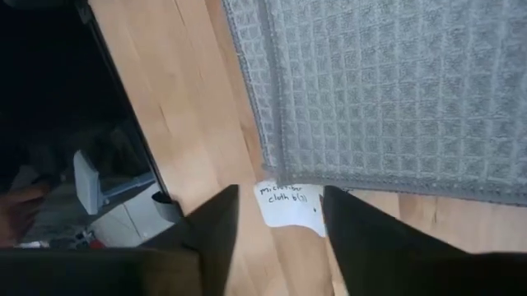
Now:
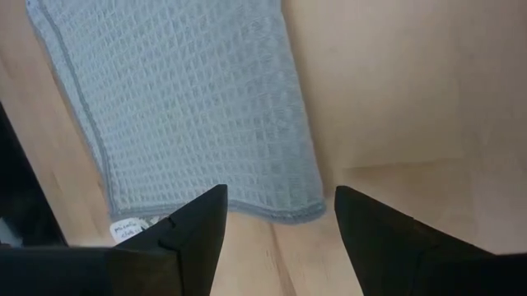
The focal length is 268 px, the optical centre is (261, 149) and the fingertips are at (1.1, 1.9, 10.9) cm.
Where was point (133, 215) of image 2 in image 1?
[317, 181]
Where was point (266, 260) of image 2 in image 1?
out of view
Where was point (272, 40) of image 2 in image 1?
out of view
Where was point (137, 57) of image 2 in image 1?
out of view
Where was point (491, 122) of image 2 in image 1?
out of view
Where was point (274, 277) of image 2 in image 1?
out of view
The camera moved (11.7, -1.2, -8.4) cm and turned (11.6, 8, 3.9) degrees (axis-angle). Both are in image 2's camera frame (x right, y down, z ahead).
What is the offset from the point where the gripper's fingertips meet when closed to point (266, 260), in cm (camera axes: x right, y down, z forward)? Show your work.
In image 1: out of view, so can't triangulate
Depth by eye ≈ 17.1 cm
Right of the camera = (x − centre x) × depth / focal length = (266 − 261) × 17.1 / 268 = 0.3 cm
Down from the camera = (y − centre y) × depth / focal length = (260 − 149) × 17.1 / 268 = 7.1 cm
Offset = (right, down, depth) − fingertips = (0.3, 7.1, 17.1) − (1.1, 1.9, 10.9) = (-0.8, 5.2, 6.2) cm
Would the fingertips close on that exact spot? no
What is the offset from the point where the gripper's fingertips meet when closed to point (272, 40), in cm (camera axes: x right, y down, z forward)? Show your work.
In image 1: out of view, so can't triangulate
Depth by eye ≈ 11.9 cm
Right of the camera = (x − centre x) × depth / focal length = (272 − 261) × 11.9 / 268 = 0.5 cm
Down from the camera = (y − centre y) × depth / focal length = (40 − 149) × 11.9 / 268 = -4.8 cm
Offset = (right, down, depth) − fingertips = (0.5, -4.8, 11.9) − (1.1, 1.9, 10.9) = (-0.6, -6.7, 1.0) cm
Would the fingertips close on that exact spot? no
